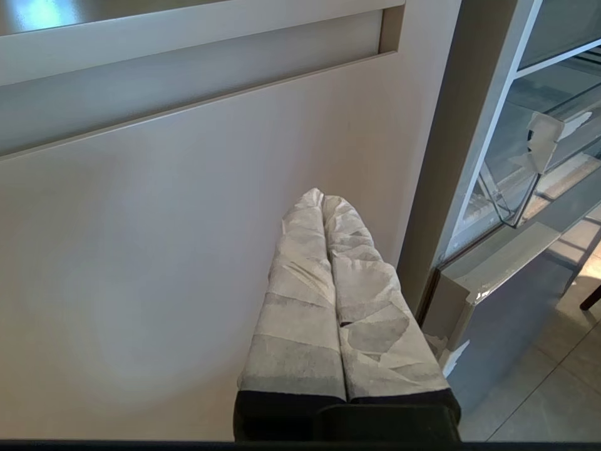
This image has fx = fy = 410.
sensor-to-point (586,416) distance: 116.3 cm
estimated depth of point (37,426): 27.6 cm
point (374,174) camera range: 36.4 cm
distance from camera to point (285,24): 23.1 cm
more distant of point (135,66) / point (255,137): point (255,137)
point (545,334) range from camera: 133.7 cm
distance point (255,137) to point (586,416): 135.6 cm
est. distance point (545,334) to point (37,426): 145.1 cm
